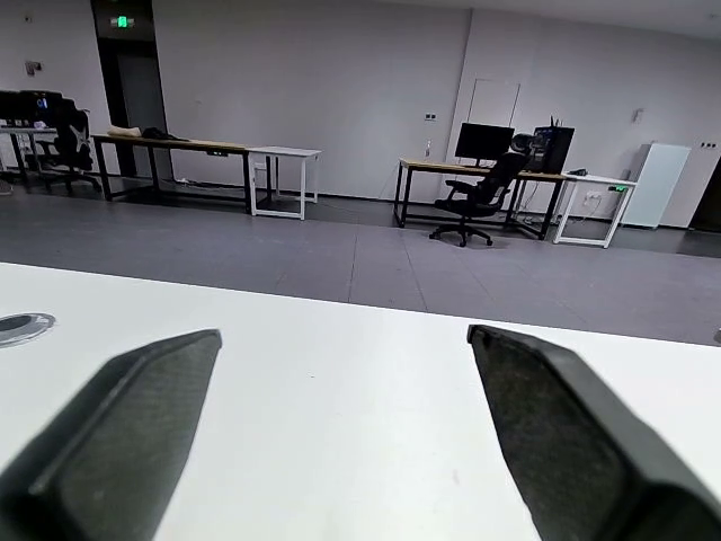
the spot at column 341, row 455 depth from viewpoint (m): 0.214
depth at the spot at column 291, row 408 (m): 0.246
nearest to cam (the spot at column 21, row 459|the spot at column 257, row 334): spot at column 21, row 459
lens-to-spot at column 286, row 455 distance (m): 0.212
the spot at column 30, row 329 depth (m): 0.301
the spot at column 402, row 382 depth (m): 0.277
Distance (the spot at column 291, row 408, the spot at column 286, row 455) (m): 0.039
